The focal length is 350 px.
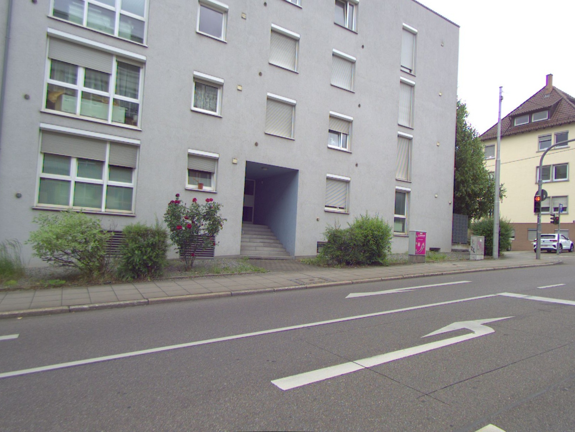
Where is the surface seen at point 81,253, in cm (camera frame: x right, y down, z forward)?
(-525, 91, 883)

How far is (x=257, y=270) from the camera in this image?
10.8 metres

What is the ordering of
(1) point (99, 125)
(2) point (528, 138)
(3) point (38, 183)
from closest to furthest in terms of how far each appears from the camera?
1. (3) point (38, 183)
2. (1) point (99, 125)
3. (2) point (528, 138)

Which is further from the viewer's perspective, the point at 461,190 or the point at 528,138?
the point at 528,138

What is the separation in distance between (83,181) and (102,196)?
699 mm

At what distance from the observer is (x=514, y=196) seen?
36.3m

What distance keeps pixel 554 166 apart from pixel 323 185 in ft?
108

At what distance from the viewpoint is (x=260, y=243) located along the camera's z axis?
15.2 m

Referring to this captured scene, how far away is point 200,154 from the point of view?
42.3ft

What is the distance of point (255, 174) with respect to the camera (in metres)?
17.5

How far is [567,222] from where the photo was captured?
32.5 m

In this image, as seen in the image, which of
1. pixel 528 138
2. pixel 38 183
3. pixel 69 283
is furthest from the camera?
pixel 528 138

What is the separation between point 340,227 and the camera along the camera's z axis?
44.2ft

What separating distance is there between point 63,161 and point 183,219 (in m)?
4.05

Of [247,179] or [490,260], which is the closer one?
[490,260]

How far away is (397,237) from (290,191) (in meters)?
6.68

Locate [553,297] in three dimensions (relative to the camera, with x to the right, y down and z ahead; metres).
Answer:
(5.63, 1.65, 7.64)

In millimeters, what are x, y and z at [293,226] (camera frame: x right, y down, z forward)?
(257, 430, 14959)

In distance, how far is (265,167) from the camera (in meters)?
15.5

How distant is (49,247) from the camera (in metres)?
8.34

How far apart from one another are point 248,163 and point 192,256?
4537 mm

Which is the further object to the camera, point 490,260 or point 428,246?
point 428,246

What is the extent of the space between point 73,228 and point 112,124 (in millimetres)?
4200
